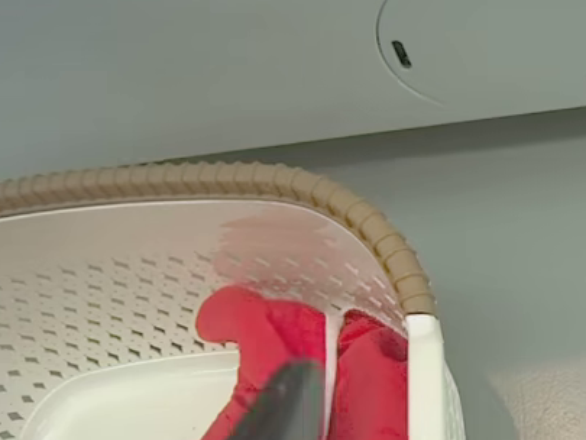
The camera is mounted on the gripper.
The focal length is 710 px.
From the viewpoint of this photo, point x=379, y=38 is 256 mm away.
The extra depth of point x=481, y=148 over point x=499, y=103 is 84 mm.
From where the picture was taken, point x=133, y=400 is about 382 mm away.
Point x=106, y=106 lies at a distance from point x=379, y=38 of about 125 mm.
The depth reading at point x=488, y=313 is 329 mm.
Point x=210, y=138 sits 337 mm from the camera.
